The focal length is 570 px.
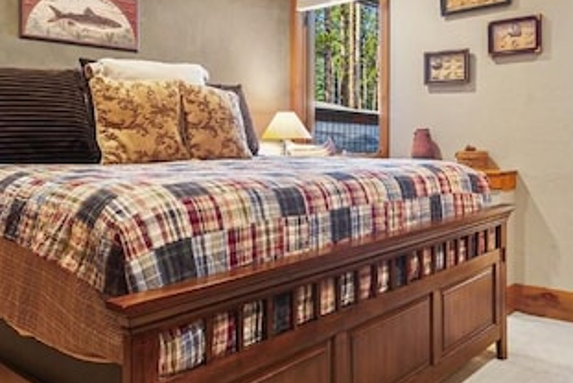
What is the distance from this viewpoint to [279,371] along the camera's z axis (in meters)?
1.64

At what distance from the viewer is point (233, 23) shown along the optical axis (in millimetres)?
4200

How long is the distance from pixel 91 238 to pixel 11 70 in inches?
61.9

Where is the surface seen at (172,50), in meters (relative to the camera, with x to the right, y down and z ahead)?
(-0.76, -0.96, 3.88)

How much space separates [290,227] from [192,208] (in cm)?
33

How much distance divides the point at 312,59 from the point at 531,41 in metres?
1.99

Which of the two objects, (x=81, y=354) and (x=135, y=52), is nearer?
(x=81, y=354)

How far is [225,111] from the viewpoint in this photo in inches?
117

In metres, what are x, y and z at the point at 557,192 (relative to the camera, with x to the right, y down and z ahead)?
(1.58, 0.01, 3.18)

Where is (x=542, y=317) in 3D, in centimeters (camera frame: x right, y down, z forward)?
(150, 73, 329)

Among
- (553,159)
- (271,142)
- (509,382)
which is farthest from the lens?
(271,142)

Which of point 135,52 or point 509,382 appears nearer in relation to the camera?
point 509,382

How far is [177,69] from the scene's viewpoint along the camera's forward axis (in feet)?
10.6

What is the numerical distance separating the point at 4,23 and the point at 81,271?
228 centimetres

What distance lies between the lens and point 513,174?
3.31 meters

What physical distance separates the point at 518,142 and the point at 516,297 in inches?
36.6

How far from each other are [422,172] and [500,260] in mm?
704

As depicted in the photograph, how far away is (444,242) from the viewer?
7.39ft

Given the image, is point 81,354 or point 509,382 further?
point 509,382

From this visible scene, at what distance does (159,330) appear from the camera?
4.42ft

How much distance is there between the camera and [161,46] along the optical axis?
3.82 metres

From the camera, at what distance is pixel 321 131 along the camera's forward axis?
4.77 metres

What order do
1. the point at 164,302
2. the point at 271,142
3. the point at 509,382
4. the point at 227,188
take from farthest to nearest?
the point at 271,142, the point at 509,382, the point at 227,188, the point at 164,302
